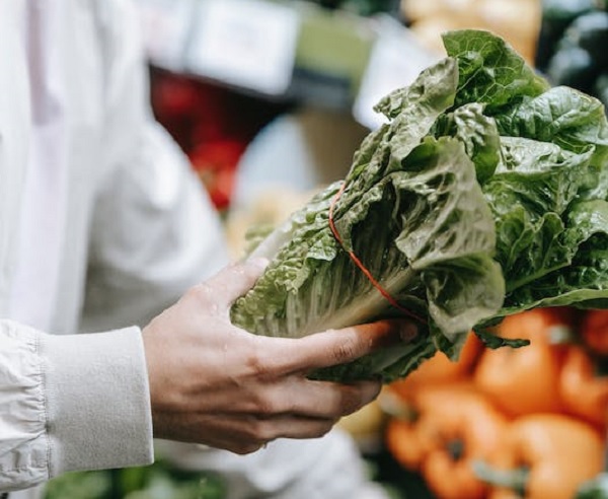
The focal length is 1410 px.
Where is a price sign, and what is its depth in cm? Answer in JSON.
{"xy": [389, 69], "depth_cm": 162.7}
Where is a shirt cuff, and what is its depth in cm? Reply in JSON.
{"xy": [96, 401], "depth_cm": 91.2}
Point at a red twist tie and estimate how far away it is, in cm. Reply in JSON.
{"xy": [361, 263], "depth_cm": 94.1}
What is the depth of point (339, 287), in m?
0.961
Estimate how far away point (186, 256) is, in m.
1.425
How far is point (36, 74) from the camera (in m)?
1.143
